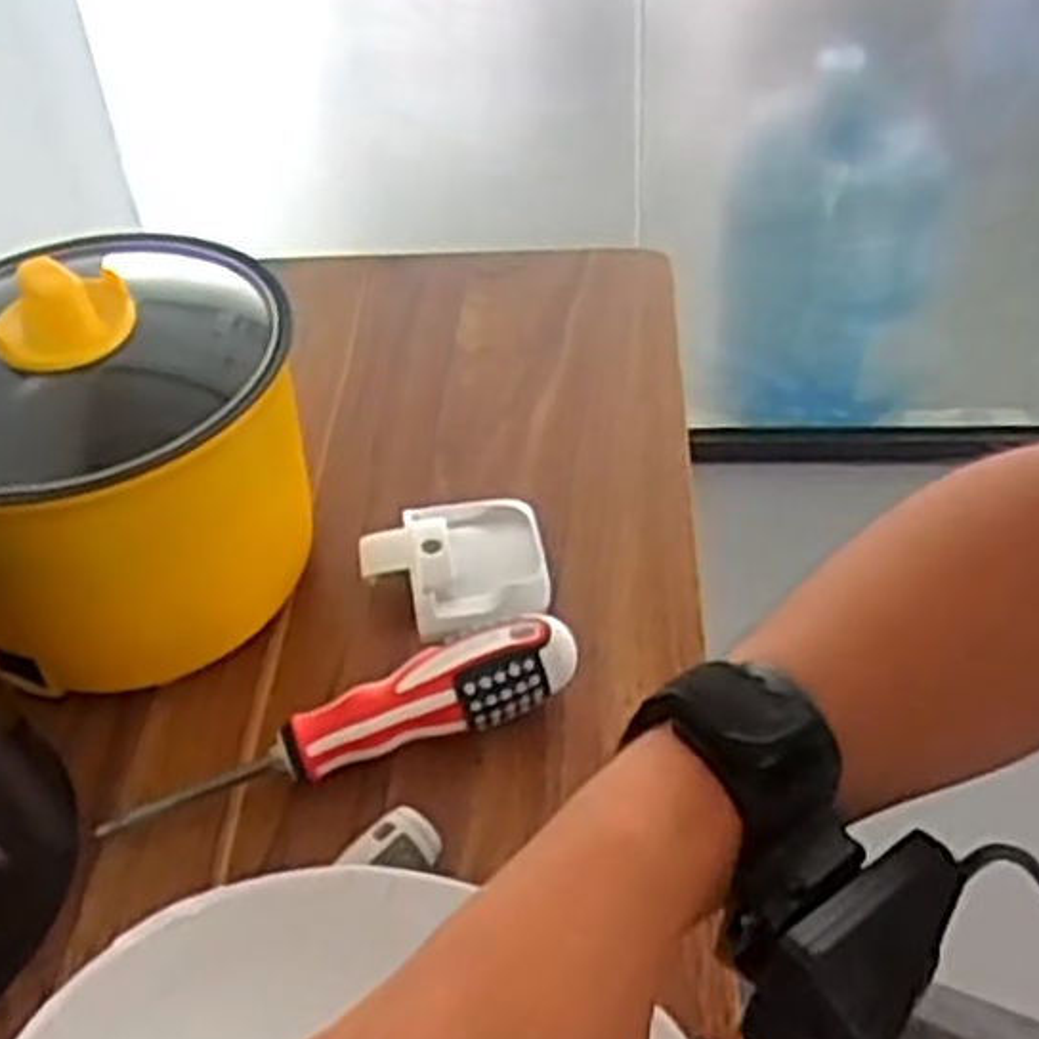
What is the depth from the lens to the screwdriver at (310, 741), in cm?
46.8
